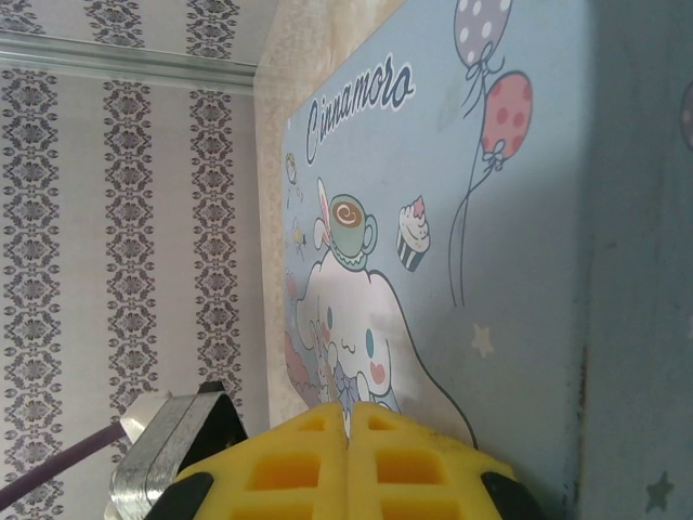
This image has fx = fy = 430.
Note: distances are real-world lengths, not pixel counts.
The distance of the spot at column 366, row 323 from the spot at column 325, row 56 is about 0.319 metres.
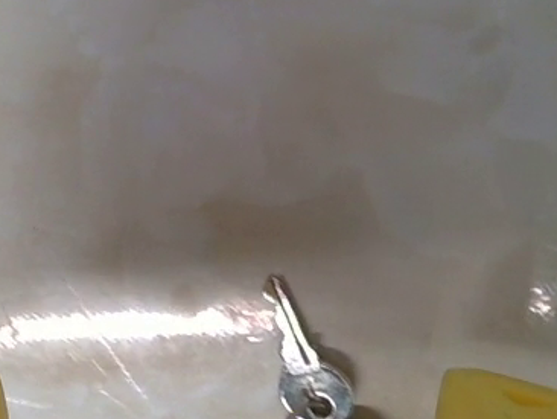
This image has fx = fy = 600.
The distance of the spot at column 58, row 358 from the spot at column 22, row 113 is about 0.050 metres.
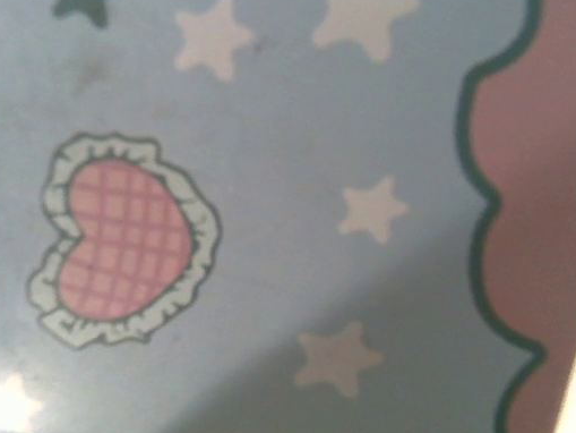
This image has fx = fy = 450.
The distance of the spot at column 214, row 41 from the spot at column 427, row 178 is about 0.025 metres.
